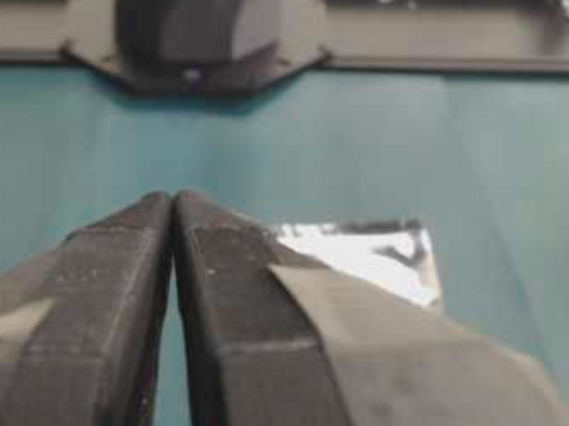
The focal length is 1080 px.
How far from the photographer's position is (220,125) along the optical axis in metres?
0.679

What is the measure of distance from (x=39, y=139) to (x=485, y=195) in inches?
10.57

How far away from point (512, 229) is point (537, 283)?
4.8cm

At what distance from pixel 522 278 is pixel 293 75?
0.783 feet

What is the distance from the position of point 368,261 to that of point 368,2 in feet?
1.131

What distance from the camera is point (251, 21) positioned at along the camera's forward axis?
73.4 cm

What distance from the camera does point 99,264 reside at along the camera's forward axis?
10.8 centimetres

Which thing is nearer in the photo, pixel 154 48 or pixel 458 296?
pixel 458 296

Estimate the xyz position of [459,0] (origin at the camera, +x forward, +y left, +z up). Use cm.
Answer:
(86.6, -13.9, 16.9)

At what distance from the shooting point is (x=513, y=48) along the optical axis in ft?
2.622

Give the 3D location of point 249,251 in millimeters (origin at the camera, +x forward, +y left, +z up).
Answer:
(116, 4, -4)

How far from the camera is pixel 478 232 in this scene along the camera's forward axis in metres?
0.601

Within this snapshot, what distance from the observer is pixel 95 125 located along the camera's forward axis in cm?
67.0

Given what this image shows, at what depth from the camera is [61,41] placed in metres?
0.749

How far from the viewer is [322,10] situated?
816mm

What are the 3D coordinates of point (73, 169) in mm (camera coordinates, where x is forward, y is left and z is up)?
(626, 124, 25)

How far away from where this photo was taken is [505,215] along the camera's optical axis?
61.7cm

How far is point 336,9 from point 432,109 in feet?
0.548

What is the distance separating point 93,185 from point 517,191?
0.806 ft
